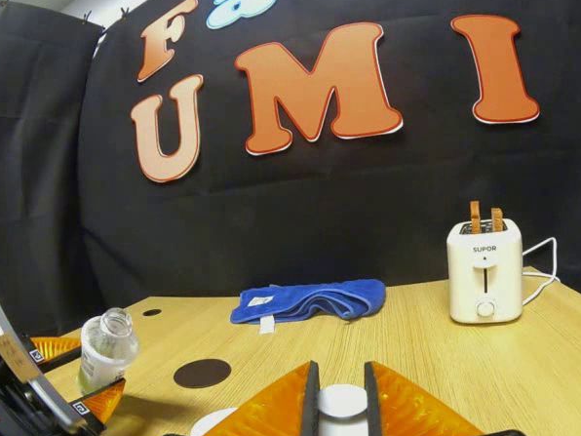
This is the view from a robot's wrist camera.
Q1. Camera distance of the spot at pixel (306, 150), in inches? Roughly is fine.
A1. 27 inches

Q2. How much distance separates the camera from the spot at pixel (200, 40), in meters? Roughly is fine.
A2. 0.78 meters

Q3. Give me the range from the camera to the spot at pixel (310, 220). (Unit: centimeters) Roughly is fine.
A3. 71 centimeters

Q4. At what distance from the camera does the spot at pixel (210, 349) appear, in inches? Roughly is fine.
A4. 20 inches

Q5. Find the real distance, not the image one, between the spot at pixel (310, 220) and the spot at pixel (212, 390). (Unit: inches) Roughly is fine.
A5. 18 inches

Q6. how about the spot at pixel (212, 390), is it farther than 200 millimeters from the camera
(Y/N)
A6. Y

